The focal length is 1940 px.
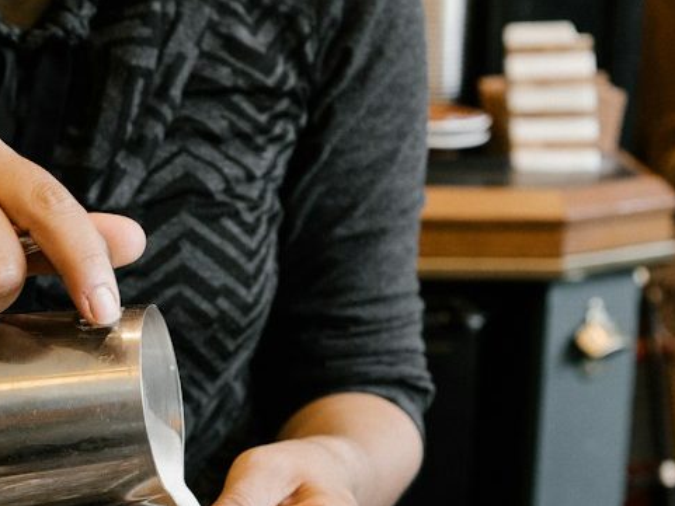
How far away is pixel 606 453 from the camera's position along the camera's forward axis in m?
2.20

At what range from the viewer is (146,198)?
1.30 m

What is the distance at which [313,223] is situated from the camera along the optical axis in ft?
4.60

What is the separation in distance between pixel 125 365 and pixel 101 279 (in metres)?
0.05

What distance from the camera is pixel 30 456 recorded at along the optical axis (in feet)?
3.08

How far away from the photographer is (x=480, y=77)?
2.59m

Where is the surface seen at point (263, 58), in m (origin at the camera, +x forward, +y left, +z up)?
(1.34, 0.05, 0.13)

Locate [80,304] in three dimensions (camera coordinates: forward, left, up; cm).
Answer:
(91, 12, -2)

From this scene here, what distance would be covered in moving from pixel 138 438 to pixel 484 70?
66.1 inches

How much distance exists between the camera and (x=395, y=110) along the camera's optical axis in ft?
4.57

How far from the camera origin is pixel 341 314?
140 centimetres

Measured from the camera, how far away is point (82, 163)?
4.15 ft

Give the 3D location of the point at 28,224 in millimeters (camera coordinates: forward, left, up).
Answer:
(888, 142, 13)

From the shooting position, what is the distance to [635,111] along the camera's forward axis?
120 inches

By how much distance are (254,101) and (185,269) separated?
0.13m
